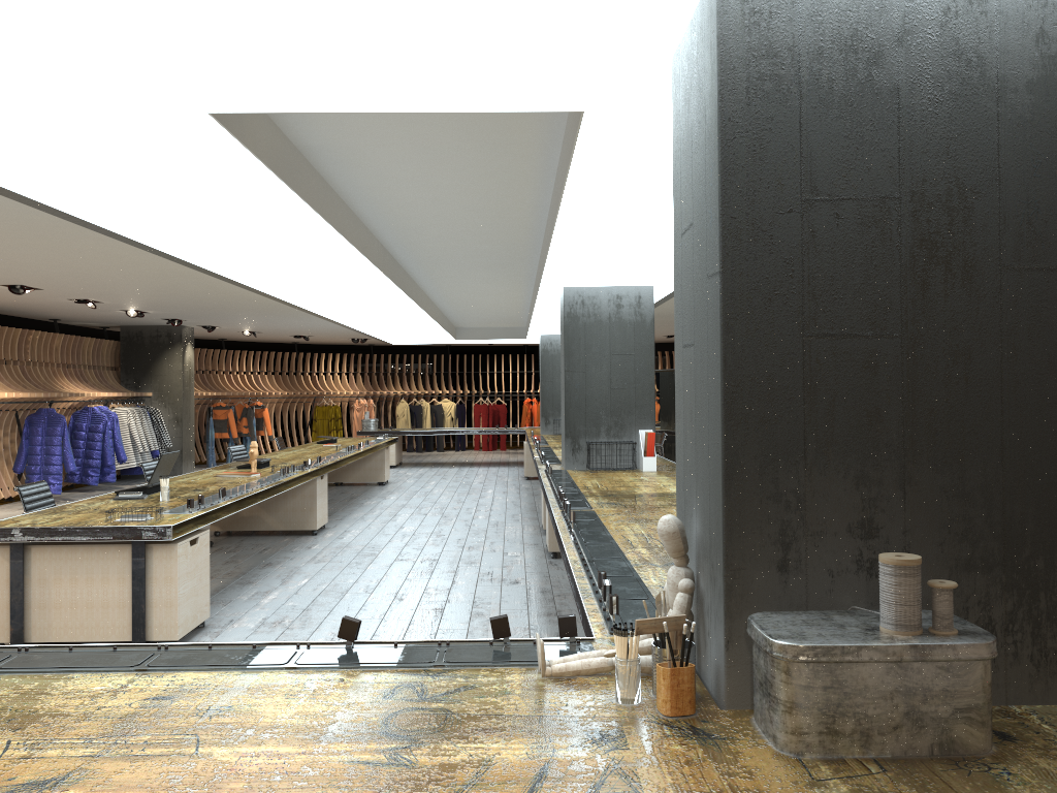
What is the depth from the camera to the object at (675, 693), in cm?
217.4
